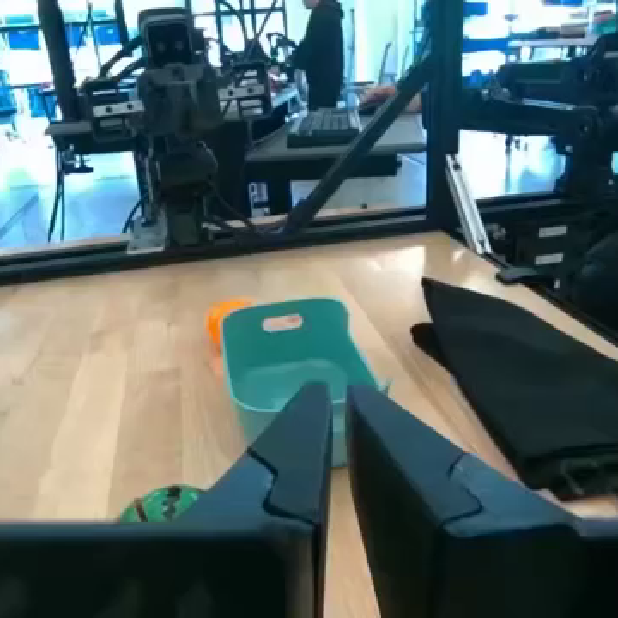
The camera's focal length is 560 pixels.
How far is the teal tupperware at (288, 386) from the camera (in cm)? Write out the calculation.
Real size ≈ 11.6 cm
Endpoints: (230, 395), (373, 375)
Size in pixels = √((373 - 230)² + (395 - 375)²) = 144 px
Distance = focal length × real size / size in pixels = 560 × 11.6 / 144 = 45.1 cm
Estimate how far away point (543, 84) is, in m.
0.888
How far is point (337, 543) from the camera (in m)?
0.314
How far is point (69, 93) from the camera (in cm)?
119.6
